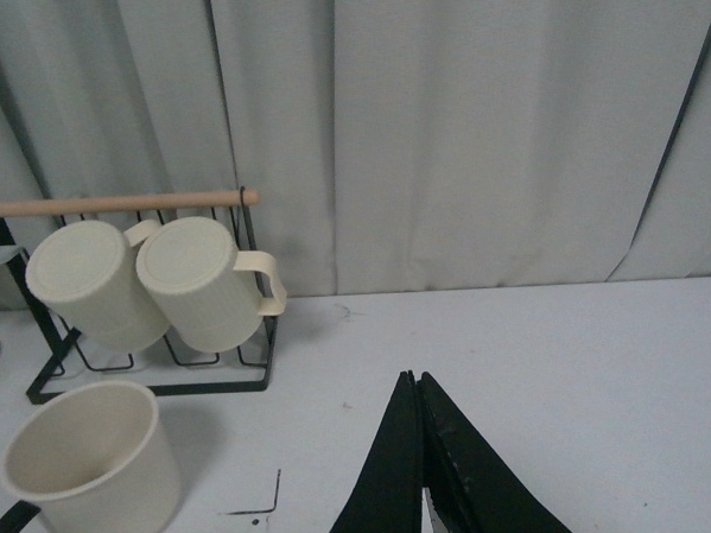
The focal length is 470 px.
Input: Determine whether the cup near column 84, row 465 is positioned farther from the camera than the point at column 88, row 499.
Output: yes
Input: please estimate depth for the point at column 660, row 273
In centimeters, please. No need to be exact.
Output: Roughly 59 cm.
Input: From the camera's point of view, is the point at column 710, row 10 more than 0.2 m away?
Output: yes
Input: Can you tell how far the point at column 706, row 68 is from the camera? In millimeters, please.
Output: 419 mm.
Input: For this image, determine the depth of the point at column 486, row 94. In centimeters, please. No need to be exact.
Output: Somewhere near 43 cm.
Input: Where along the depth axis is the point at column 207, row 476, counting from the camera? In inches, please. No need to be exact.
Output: Around 15 in.
